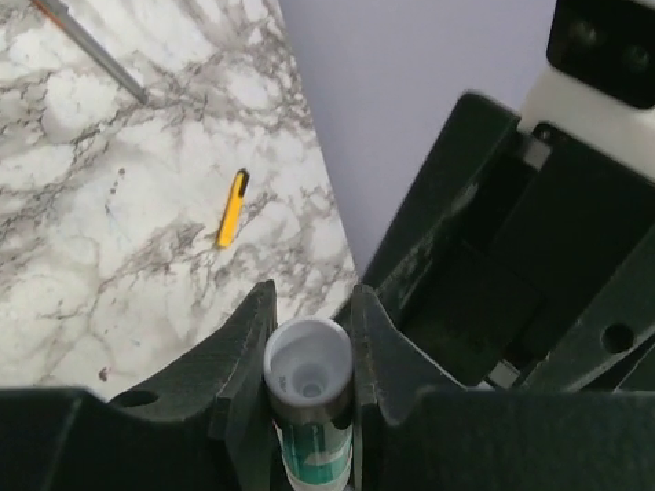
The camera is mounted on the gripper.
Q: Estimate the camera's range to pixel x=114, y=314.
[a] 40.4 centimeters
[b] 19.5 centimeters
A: [a] 40.4 centimeters
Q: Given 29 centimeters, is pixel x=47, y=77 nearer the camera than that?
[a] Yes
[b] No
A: [b] No
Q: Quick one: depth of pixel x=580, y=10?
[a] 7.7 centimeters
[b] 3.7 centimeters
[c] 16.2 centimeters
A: [c] 16.2 centimeters
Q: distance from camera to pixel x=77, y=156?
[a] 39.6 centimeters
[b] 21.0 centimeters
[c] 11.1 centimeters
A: [a] 39.6 centimeters
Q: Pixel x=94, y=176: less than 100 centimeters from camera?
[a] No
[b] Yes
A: [b] Yes
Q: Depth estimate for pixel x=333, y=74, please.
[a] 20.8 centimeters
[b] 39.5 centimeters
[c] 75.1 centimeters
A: [c] 75.1 centimeters
